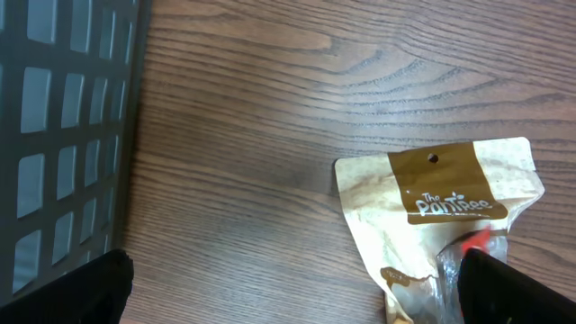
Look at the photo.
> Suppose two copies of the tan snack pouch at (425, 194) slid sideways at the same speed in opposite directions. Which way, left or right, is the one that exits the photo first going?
Right.
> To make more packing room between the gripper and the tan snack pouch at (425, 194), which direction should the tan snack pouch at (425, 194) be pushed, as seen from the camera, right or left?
Right.
